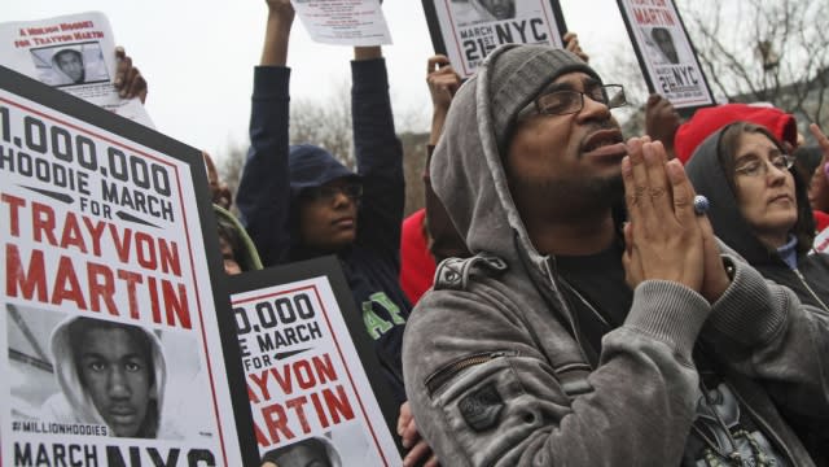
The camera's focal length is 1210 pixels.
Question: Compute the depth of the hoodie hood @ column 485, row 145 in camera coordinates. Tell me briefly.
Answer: 1.56 metres from the camera.

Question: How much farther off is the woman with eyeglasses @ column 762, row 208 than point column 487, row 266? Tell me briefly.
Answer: Depth difference is 0.50 metres.

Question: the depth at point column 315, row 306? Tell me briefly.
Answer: Depth: 1.65 metres.

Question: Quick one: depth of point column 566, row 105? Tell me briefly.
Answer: It's roughly 1.58 metres from the lens.

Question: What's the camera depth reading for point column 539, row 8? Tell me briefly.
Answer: 2.43 metres, roughly.

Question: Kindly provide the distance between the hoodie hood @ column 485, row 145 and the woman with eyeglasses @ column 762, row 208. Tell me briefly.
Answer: It comes to 0.66 metres.

